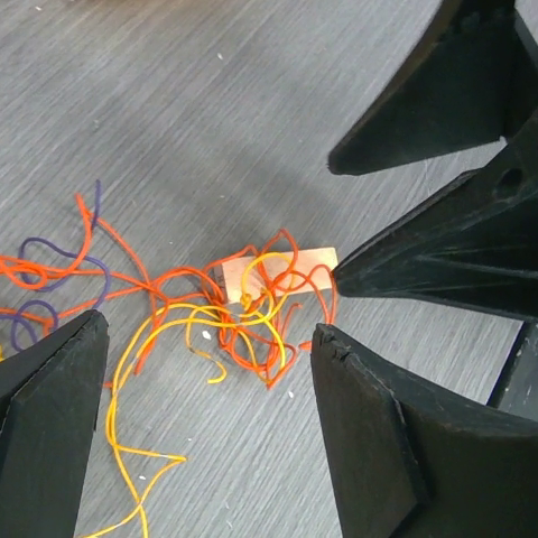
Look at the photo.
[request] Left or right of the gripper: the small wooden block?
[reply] right
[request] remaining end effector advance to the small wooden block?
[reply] 10.9 centimeters
